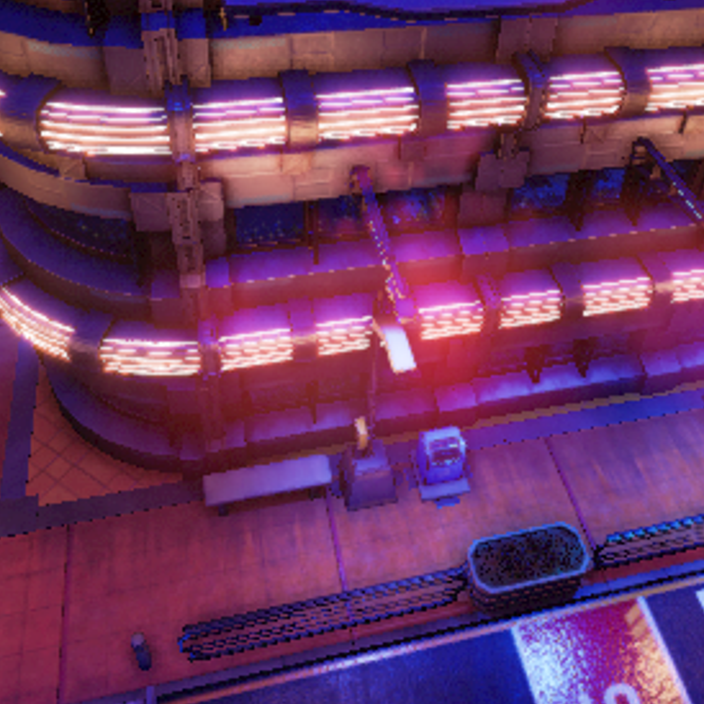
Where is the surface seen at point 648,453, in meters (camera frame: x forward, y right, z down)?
(18.60, 6.61, 2.07)

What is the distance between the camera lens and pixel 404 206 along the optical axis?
1453 cm

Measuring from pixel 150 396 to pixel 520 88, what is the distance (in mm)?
9092

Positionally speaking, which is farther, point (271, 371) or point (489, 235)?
point (271, 371)

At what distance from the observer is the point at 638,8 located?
11420 millimetres

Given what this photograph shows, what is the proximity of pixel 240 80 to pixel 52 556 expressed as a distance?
34.0ft

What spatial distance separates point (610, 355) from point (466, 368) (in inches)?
145

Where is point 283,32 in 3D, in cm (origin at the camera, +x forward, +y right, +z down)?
(1065, -92, -439)

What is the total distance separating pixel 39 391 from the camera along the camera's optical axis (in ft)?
63.4

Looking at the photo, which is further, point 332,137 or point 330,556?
point 330,556

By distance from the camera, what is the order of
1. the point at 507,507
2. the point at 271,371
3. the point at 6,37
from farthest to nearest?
the point at 507,507
the point at 271,371
the point at 6,37

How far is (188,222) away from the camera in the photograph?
12.6 m

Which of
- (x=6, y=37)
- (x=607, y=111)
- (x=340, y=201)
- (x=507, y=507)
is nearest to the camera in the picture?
(x=6, y=37)

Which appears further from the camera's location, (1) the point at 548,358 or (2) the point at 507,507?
(1) the point at 548,358

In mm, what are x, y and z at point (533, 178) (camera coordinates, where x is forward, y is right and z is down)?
(14602, 3352, -3245)

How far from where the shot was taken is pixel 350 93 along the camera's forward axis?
1087 cm

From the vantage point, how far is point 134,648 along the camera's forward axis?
49.5 feet

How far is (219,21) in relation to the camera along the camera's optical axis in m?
10.6

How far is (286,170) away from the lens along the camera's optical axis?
12346 mm

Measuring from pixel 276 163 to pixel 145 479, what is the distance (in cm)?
839

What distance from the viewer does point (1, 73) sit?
36.0 feet

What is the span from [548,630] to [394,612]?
115 inches

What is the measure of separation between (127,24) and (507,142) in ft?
19.5
